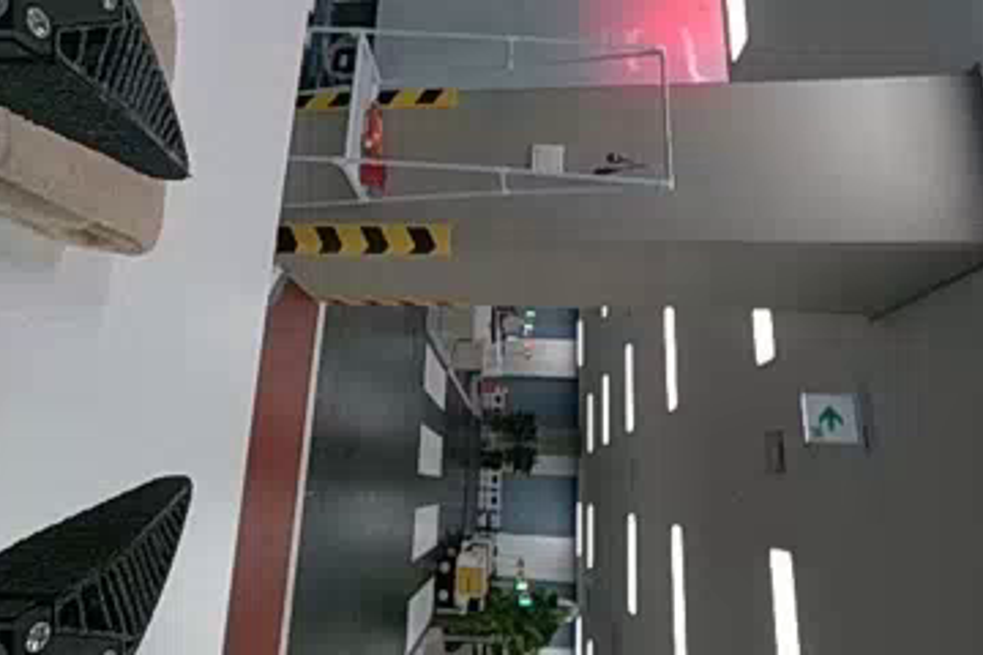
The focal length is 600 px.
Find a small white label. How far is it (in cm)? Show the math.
Position in the image: (831, 421)
Edge pixels: (804, 418), (858, 418)
Span in pixels = 858 - 804 = 54 px
True span ≈ 24.0 cm
Distance = focal length · true span / span in pixels = 600 · 24.0 / 54 = 266.7 cm
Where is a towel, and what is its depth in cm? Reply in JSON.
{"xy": [4, 165], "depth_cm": 27.6}
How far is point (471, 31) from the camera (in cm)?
251.8
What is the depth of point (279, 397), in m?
2.765
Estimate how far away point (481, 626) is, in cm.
819.8
